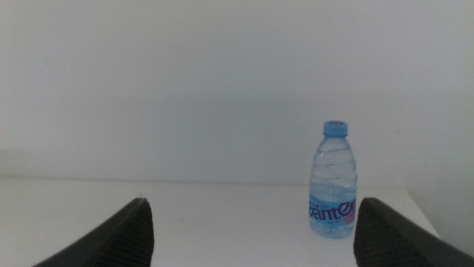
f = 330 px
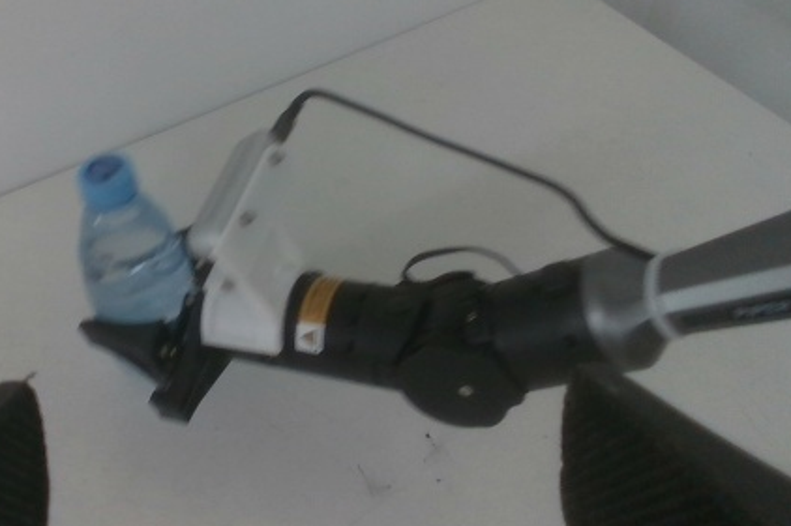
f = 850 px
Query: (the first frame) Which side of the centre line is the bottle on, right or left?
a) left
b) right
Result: b
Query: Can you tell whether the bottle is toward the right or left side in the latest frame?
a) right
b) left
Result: b
